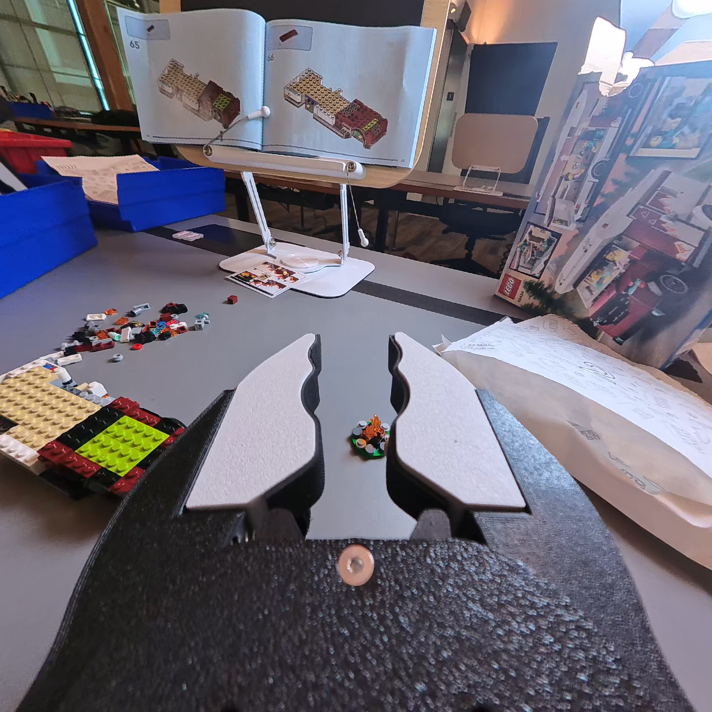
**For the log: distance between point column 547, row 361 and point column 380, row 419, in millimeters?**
It's about 150 mm.

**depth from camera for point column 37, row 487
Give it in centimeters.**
I'd say 18.5 cm.

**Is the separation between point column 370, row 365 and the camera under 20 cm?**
no

